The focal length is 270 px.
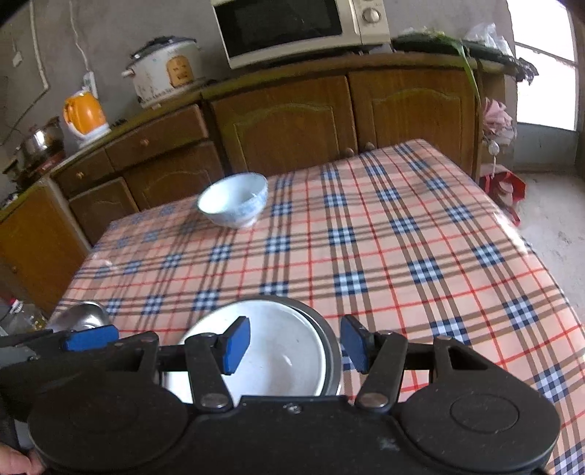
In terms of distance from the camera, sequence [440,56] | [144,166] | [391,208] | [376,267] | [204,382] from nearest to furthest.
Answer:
[204,382] < [376,267] < [391,208] < [440,56] < [144,166]

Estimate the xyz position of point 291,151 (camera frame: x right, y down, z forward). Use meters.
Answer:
(-0.006, -0.280, 0.695)

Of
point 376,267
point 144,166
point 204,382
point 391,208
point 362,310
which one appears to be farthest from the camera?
point 144,166

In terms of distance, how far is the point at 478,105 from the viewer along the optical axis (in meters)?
0.54

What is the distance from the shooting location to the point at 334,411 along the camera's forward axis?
51 millimetres

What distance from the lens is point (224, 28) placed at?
529mm

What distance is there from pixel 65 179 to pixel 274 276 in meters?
1.00

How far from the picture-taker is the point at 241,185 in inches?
19.60

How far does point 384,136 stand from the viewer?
64.5cm

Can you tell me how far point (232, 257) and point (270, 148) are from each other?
15.76 inches

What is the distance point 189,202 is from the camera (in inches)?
23.92

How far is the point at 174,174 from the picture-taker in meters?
0.76

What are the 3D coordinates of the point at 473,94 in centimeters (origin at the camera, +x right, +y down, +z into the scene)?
(48.7, -43.6, 52.3)

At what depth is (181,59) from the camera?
0.67m

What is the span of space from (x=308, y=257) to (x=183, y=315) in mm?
191

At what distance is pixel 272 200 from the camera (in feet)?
1.70

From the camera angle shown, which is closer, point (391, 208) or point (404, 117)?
point (391, 208)

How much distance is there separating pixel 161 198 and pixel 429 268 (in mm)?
813

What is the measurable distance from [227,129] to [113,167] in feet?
1.36

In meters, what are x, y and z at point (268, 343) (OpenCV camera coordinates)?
(-0.025, 0.088, 0.267)

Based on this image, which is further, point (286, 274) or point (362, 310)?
point (286, 274)

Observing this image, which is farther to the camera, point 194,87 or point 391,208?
point 194,87

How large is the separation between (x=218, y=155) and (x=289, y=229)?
16.95 inches
